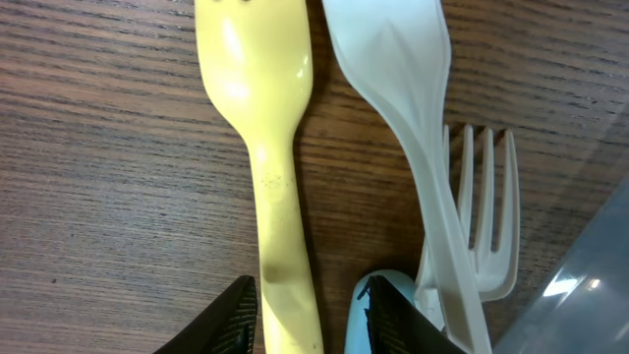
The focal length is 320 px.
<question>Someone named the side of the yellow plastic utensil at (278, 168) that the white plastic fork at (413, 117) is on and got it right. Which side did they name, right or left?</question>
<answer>right</answer>
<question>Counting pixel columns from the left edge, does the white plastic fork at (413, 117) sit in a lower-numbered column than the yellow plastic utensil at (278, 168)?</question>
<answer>no</answer>
